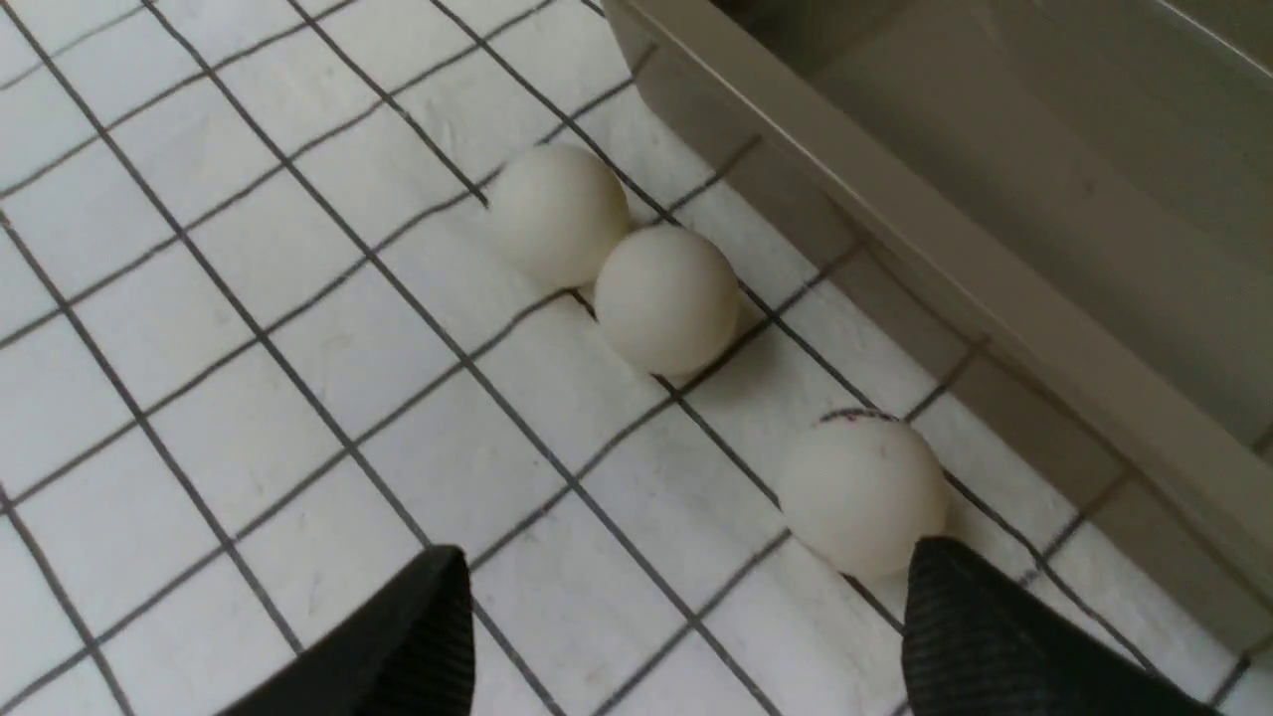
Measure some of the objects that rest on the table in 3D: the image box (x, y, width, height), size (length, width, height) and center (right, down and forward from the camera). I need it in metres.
- white ball: [595, 227, 144, 149], [0.036, 0.033, 0.033], [0.008, -0.012, 0.249] m
- white ball: [488, 145, 142, 143], [0.035, 0.035, 0.034], [-0.022, -0.036, 0.262] m

